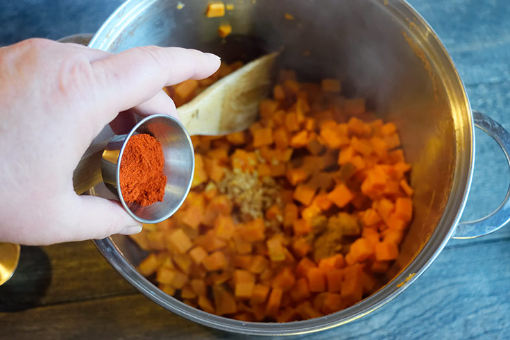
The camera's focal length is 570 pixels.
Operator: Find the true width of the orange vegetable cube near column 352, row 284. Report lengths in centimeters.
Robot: Looks like 1.4 cm.
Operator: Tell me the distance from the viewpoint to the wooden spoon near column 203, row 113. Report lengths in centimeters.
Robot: 42.2 cm.
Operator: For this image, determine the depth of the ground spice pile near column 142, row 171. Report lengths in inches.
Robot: It's about 11.9 in away.
